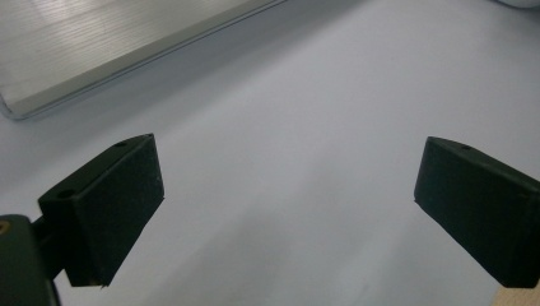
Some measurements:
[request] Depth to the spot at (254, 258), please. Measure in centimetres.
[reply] It's roughly 13.5 centimetres from the lens.
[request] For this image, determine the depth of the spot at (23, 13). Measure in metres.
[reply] I'd say 0.212 metres.
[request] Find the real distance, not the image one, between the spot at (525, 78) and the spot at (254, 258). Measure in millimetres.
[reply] Roughly 261 millimetres in a straight line.
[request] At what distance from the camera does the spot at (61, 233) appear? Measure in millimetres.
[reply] Depth: 60 millimetres.
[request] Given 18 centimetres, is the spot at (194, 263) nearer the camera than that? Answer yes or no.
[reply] Yes.
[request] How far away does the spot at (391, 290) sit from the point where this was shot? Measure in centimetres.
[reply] 13.0 centimetres from the camera.
